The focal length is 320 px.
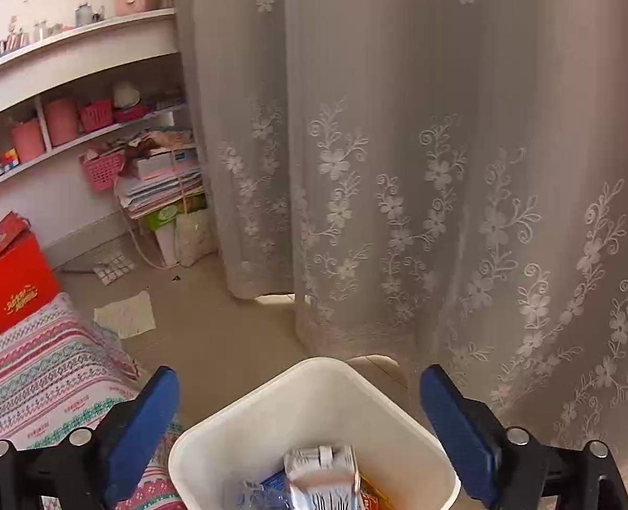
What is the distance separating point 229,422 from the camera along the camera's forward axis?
29.4 cm

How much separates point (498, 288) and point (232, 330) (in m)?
0.606

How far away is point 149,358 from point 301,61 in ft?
2.228

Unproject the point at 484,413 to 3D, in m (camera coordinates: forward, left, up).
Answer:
(0.076, -0.050, -0.044)

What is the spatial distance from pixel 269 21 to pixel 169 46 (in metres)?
0.365

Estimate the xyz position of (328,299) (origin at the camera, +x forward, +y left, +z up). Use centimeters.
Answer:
(53.1, -2.5, -7.3)

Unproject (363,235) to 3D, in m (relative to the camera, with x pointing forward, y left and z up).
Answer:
(0.468, -0.071, 0.029)

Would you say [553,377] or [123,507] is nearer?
[123,507]

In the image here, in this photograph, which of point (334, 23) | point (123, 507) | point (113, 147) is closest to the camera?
point (123, 507)

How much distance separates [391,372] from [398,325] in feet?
0.437

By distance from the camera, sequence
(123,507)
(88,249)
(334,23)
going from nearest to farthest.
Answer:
1. (123,507)
2. (334,23)
3. (88,249)

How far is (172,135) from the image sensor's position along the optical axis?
2.642 feet

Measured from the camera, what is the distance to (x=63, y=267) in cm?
95.7

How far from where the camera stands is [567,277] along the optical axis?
0.246m

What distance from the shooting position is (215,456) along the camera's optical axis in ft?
0.975

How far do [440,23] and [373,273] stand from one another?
37.7cm

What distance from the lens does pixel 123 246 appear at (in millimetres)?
1056

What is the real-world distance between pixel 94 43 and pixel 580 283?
96.0 centimetres

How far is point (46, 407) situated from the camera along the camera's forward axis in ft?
0.875

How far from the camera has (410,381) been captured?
21.33 inches

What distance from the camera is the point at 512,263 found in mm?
261

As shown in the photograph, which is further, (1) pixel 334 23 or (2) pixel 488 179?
(1) pixel 334 23

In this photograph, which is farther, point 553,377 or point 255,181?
point 255,181
